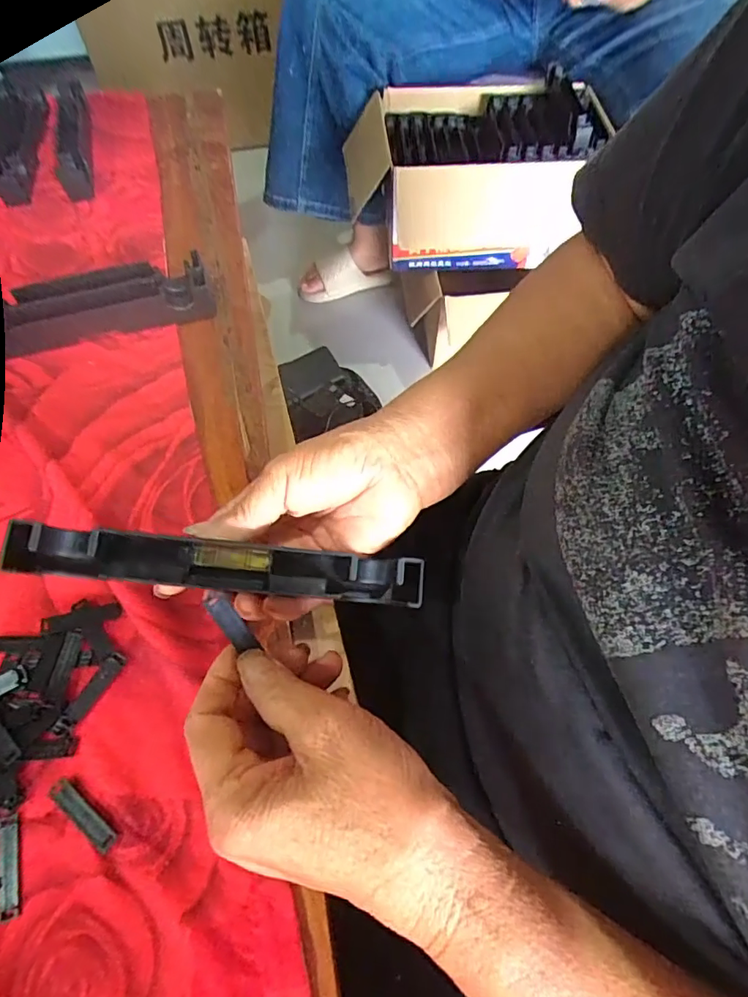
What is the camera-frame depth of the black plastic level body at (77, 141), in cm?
55.5
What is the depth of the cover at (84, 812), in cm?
27.3
